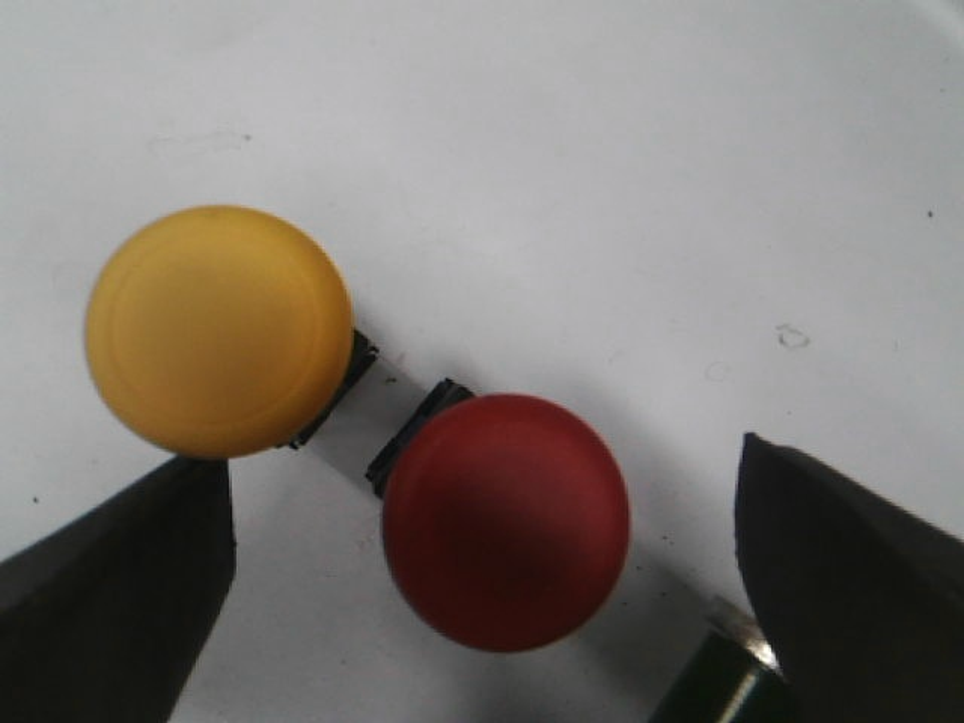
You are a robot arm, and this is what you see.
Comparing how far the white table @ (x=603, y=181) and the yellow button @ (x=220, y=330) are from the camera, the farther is the white table.
